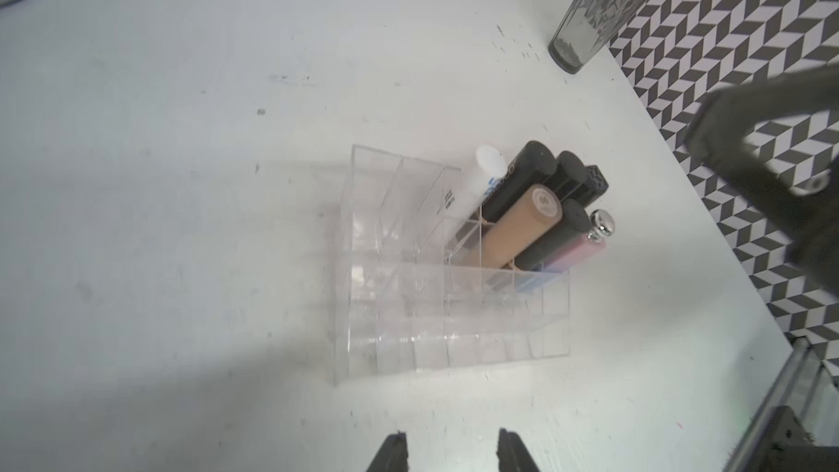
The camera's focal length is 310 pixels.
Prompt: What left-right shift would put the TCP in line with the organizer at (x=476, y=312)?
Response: right: 2.8 centimetres

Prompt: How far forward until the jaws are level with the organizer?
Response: 13.3 centimetres

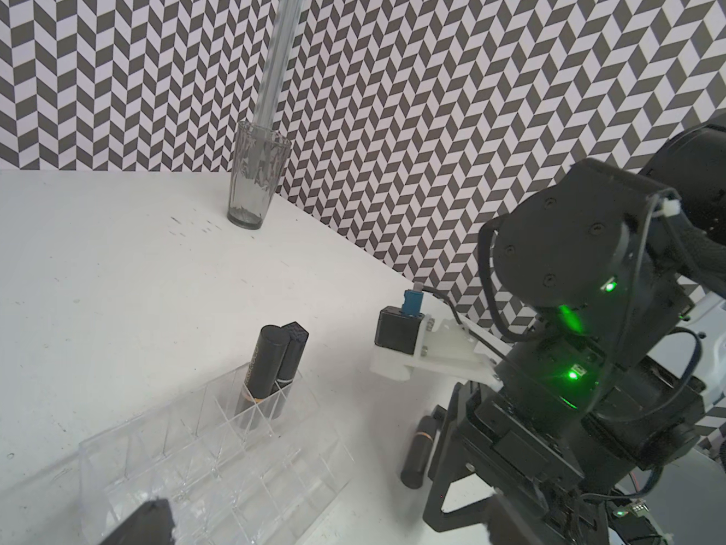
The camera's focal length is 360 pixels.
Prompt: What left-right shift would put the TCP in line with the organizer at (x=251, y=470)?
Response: left: 4.6 centimetres

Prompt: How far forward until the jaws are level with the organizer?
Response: 13.2 centimetres

